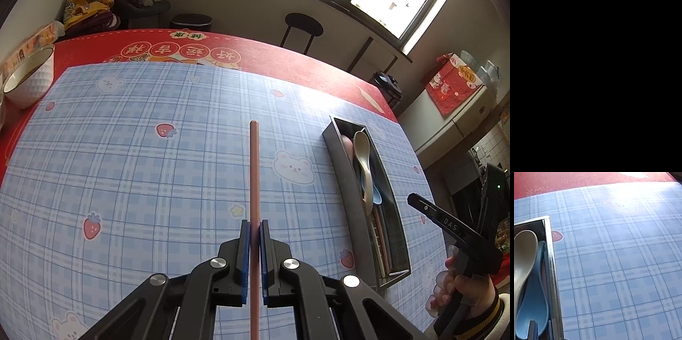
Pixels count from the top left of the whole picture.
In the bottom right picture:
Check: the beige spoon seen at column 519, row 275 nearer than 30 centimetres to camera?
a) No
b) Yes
b) Yes
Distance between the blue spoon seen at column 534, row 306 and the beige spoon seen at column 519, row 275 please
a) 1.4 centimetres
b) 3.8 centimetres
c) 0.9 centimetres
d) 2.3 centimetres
b) 3.8 centimetres
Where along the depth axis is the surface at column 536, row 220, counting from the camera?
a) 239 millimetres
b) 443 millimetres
a) 239 millimetres
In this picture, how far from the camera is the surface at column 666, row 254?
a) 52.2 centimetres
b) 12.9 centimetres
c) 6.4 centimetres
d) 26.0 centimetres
d) 26.0 centimetres
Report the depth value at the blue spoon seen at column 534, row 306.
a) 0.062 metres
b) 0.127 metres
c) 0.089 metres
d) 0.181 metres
d) 0.181 metres
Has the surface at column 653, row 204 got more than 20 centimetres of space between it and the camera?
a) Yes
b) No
a) Yes
